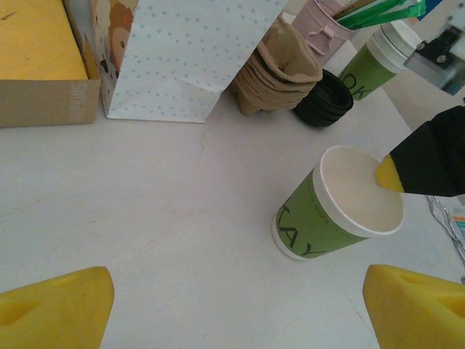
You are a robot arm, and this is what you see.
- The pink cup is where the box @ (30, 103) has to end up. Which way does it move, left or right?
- Right
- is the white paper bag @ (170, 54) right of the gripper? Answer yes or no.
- No
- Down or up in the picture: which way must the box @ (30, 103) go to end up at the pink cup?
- Up
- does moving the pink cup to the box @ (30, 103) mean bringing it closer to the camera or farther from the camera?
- Closer
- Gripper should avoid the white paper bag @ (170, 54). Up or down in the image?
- Down
